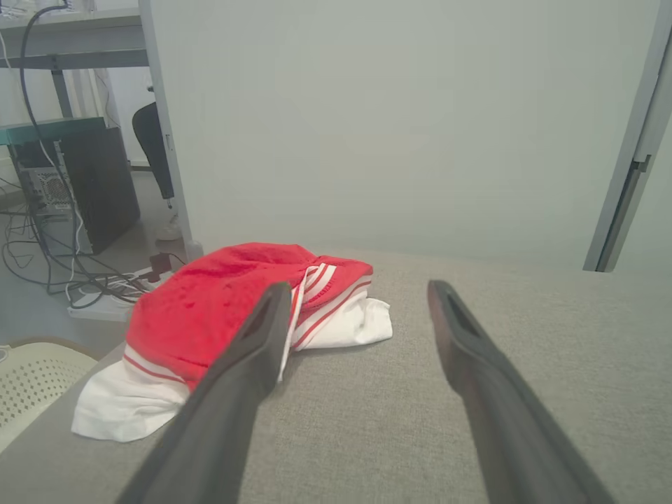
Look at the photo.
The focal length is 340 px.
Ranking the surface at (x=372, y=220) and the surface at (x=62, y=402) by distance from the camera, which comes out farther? surface at (x=372, y=220)
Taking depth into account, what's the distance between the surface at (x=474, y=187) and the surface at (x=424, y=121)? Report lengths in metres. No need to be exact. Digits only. 0.17
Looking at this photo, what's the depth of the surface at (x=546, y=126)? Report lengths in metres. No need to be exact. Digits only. 0.64
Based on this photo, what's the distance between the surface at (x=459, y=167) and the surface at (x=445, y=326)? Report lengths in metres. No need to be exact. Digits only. 0.69
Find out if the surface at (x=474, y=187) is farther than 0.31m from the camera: Yes.
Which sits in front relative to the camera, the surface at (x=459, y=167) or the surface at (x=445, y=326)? surface at (x=445, y=326)
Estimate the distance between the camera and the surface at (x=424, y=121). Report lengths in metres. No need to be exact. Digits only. 0.69
